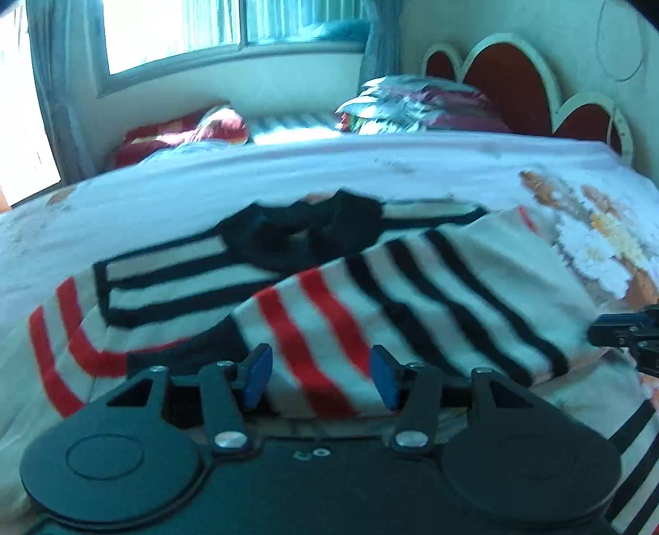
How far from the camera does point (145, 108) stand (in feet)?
4.292

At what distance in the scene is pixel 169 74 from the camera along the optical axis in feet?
4.110

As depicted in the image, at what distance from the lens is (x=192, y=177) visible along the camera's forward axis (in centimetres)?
36.2

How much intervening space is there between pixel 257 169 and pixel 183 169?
0.369 feet

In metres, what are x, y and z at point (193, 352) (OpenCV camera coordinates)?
(-0.078, 0.045, 0.171)

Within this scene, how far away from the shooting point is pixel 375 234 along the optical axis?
27.1 cm

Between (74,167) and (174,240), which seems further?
(74,167)

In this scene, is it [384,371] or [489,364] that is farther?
[489,364]

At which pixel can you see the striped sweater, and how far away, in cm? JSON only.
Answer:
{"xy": [433, 288], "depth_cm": 22.1}

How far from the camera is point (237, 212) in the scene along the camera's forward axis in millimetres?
283

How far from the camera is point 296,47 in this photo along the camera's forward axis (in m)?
1.405

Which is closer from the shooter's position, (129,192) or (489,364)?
(489,364)

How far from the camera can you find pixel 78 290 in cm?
20.2

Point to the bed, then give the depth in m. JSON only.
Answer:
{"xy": [206, 194], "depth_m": 0.328}

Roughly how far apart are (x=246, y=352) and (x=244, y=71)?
69.67 inches

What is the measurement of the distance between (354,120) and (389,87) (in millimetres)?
254

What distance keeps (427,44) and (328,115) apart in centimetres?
89.0

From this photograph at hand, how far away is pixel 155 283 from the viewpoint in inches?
8.71

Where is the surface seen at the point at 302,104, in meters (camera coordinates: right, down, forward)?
(-0.118, -1.043, 1.621)
